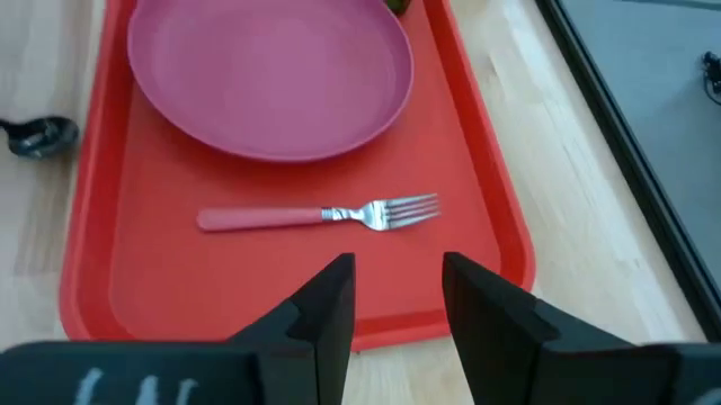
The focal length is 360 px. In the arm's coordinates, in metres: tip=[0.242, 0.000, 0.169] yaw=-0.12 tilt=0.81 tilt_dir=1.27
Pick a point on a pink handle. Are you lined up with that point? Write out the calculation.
Pink handle: pixel (219, 219)
Going straight down, the gripper lands at: (331, 328)
Offset right in the picture ~ -0.091 m
Offset up in the picture ~ 0.078 m
Picture right, in the arm's axes = (cos(yaw), sin(yaw)) = (cos(-0.12), sin(-0.12)) = (0.993, -0.120)
Picture up, in the arm's axes = (-sin(yaw), cos(yaw)) = (0.120, 0.993)
Move = offset right * picture right + offset up * picture up = -0.091 * (0.993, -0.120) + 0.078 * (0.120, 0.993) = (-0.081, 0.088) m
Goal = tip + move = (0.242, 0.000) + (-0.081, 0.088) = (0.161, 0.088) m
Distance to move = sqrt((-0.081)**2 + 0.088**2) = 0.120 m
Lined up (within 0.02 m)? 0.120 >= 0.02, so no
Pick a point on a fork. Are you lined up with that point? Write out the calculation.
Fork: pixel (397, 213)
Going straight down, the gripper lands at: (331, 328)
Offset right in the picture ~ 0.053 m
Offset up in the picture ~ 0.095 m
Picture right, in the arm's axes = (cos(yaw), sin(yaw)) = (cos(-0.12), sin(-0.12)) = (0.993, -0.120)
Picture up, in the arm's axes = (-sin(yaw), cos(yaw)) = (0.120, 0.993)
Move = offset right * picture right + offset up * picture up = 0.053 * (0.993, -0.120) + 0.095 * (0.120, 0.993) = (0.064, 0.088) m
Goal = tip + move = (0.242, 0.000) + (0.064, 0.088) = (0.306, 0.088) m
Distance to move = sqrt(0.064**2 + 0.088**2) = 0.109 m
Lined up (within 0.02 m)? 0.109 >= 0.02, so no
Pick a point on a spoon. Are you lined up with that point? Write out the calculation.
Spoon: pixel (41, 136)
Going straight down, the gripper lands at: (331, 328)
Offset right in the picture ~ -0.224 m
Offset up in the picture ~ 0.128 m
Picture right, in the arm's axes = (cos(yaw), sin(yaw)) = (cos(-0.12), sin(-0.12)) = (0.993, -0.120)
Picture up, in the arm's axes = (-sin(yaw), cos(yaw)) = (0.120, 0.993)
Move = offset right * picture right + offset up * picture up = -0.224 * (0.993, -0.120) + 0.128 * (0.120, 0.993) = (-0.207, 0.154) m
Goal = tip + move = (0.242, 0.000) + (-0.207, 0.154) = (0.035, 0.154) m
Distance to move = sqrt((-0.207)**2 + 0.154**2) = 0.258 m
Lined up (within 0.02 m)? 0.258 >= 0.02, so no
